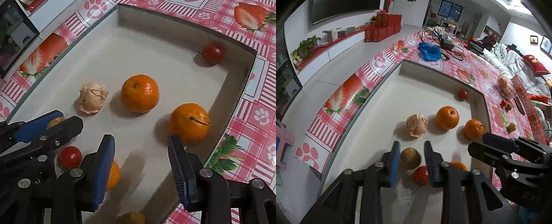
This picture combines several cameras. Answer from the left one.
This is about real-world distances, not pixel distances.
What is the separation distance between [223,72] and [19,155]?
21.1 centimetres

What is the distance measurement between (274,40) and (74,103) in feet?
0.963

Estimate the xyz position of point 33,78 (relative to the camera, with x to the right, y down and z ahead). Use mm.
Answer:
(-163, -48, 236)

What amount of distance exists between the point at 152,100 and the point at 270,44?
190mm

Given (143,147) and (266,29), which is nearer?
(143,147)

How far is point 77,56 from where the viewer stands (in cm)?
23.1

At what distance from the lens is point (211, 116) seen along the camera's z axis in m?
0.166

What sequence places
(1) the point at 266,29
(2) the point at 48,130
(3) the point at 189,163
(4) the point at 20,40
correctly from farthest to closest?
1. (4) the point at 20,40
2. (1) the point at 266,29
3. (2) the point at 48,130
4. (3) the point at 189,163

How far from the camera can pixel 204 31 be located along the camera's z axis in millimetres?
177

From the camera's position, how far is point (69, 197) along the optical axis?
6.5cm

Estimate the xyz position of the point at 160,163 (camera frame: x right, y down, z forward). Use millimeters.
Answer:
(21, 49, 159)

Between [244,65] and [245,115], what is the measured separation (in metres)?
0.057

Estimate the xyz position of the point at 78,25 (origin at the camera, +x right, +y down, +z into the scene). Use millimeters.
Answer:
(-100, -142, 255)

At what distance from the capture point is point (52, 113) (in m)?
0.171

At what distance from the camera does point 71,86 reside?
0.224 metres

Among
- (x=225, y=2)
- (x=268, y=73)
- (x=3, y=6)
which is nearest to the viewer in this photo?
(x=268, y=73)

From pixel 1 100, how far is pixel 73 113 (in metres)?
0.135

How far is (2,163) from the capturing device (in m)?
0.089

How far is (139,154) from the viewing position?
0.168 m

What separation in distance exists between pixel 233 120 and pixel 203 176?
113 millimetres

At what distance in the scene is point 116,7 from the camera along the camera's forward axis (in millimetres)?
232

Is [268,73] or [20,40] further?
[20,40]

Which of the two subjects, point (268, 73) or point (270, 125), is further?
point (268, 73)
